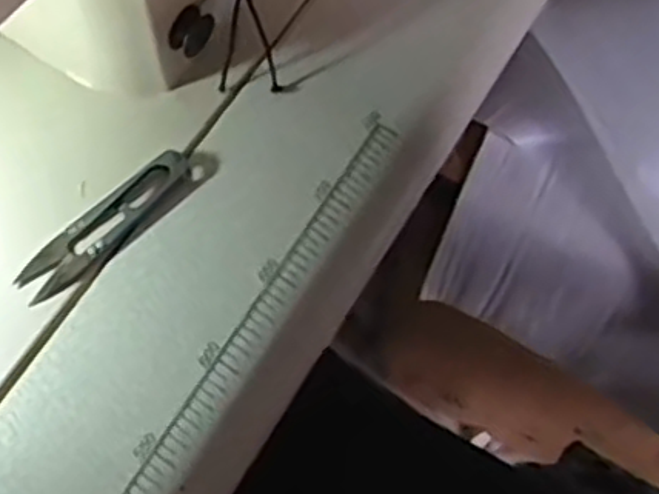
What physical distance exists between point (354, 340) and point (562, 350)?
0.462 meters

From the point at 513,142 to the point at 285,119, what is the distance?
0.930 feet

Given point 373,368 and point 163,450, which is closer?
point 163,450

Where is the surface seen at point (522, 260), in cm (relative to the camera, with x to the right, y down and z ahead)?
(15.3, 1.0, 78.5)

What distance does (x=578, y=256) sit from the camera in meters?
0.751

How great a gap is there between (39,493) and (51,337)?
7.1 cm

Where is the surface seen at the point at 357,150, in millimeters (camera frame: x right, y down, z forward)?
(15, -51, 508)

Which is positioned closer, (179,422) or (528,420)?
(179,422)

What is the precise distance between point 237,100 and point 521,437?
799 millimetres

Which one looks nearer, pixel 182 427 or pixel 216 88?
pixel 182 427

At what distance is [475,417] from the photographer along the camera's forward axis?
121.0cm

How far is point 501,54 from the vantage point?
57.9 cm

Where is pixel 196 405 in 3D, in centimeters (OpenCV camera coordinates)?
(-6.2, 7.3, 44.9)

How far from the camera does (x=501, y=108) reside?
752 mm

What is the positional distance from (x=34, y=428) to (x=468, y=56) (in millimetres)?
328

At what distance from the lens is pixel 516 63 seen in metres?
0.726

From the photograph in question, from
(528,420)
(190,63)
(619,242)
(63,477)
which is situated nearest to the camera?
(63,477)

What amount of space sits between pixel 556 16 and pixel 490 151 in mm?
185

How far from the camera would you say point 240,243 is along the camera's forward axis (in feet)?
1.582

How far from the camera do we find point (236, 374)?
456 millimetres

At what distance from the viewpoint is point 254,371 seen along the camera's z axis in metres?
0.460

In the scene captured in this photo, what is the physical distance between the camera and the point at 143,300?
46.7 centimetres

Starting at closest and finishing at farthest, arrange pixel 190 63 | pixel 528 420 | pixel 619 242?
pixel 190 63
pixel 619 242
pixel 528 420
